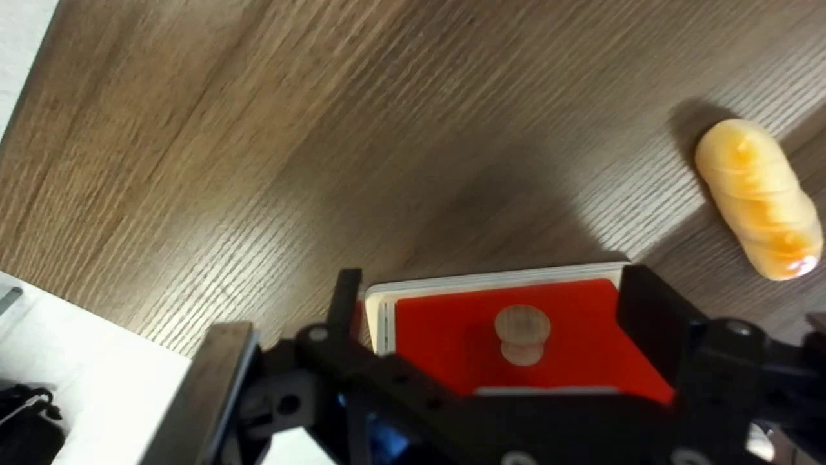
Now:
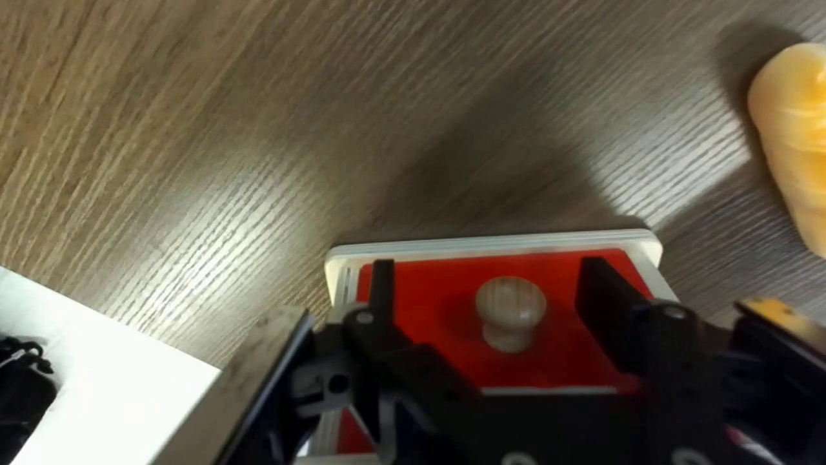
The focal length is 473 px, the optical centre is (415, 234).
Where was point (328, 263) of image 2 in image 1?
[368, 299]
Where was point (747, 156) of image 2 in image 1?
[701, 201]
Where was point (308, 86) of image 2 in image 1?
[354, 162]
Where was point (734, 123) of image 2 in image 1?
[688, 176]
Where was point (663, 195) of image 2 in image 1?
[638, 233]
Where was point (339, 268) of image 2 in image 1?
[378, 303]
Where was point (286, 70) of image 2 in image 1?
[337, 150]
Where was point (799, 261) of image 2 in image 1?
[754, 282]
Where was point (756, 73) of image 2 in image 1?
[699, 140]
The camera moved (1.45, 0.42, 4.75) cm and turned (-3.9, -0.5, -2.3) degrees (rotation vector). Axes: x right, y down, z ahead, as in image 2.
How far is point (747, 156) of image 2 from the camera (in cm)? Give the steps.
Match in image 1: (701, 201)
Lens distortion: small
With the camera's turn undone = (701, 201) rotated by (3.9, 0.5, 2.3) degrees = (710, 180)
Parallax in x = 710 − 747 = -37 px
Pixels from centre = 710 − 415 = 295 px
Depth = (focal length × move right − pixels from centre × move ahead) ÷ parallax = (473 × 1.45 − 295 × 4.75) ÷ (-37) = (685.85 − 1401.25) ÷ (-37) = -715.4 ÷ (-37) = 19.3 cm
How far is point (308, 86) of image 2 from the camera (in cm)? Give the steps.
Match in image 1: (354, 162)
Lens distortion: small
With the camera's turn undone = (354, 162) rotated by (3.9, 0.5, 2.3) degrees = (361, 126)
Parallax in x = 361 − 308 = 53 px
Pixels from centre = 361 − 415 = -54 px
Depth = (focal length × move right − pixels from centre × move ahead) ÷ parallax = (473 × 1.45 − (-54) × 4.75) ÷ 53 = (685.85 − (-256.5)) ÷ 53 = 942.35 ÷ 53 = 17.8 cm
